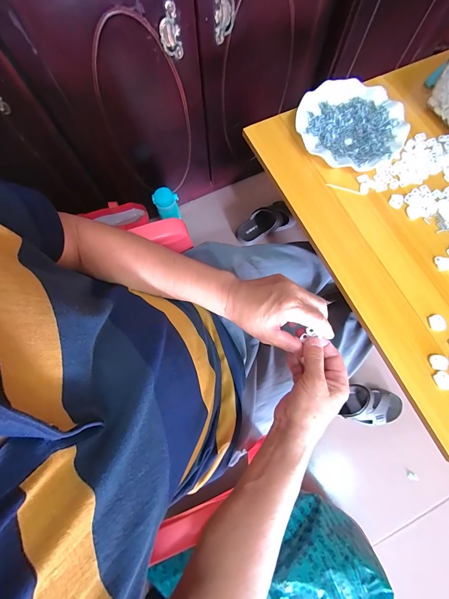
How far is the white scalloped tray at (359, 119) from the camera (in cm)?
47.7
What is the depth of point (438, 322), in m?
0.390
